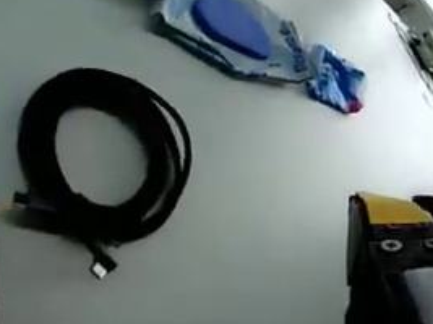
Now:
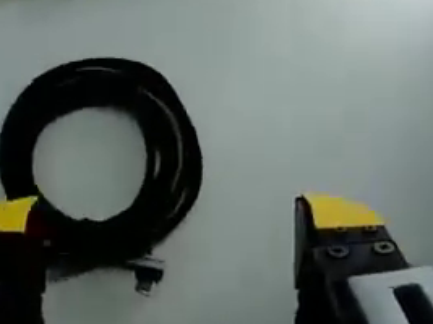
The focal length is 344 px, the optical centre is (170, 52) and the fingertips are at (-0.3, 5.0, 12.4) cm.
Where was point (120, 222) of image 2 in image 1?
[102, 211]
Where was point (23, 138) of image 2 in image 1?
[56, 104]
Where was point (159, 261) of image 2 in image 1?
[117, 257]
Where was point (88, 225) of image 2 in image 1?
[79, 200]
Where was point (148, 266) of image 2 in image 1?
[108, 256]
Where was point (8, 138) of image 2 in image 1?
[43, 98]
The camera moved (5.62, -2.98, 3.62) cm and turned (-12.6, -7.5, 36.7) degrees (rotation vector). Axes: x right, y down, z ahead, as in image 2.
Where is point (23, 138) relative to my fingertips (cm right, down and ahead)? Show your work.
Same point in image 1: (56, 104)
Lens distortion: too large to triangulate
Estimated depth ≈ 16.9 cm
Right of the camera ≈ -7.9 cm
Down from the camera ≈ 4.7 cm
From the fingertips = (right, down, depth) - fingertips = (-7.9, 4.7, 16.9) - (-0.3, 5.0, 12.4) = (-7.6, -0.3, 4.5) cm
Between the fingers? no
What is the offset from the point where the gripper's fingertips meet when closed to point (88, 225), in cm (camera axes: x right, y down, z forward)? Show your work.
Same point in image 1: (79, 200)
Lens distortion: too large to triangulate
Estimated depth ≈ 14.1 cm
Right of the camera ≈ -3.8 cm
Down from the camera ≈ 8.0 cm
From the fingertips = (right, down, depth) - fingertips = (-3.8, 8.0, 14.1) - (-0.3, 5.0, 12.4) = (-3.5, 3.0, 1.7) cm
Between the fingers? no
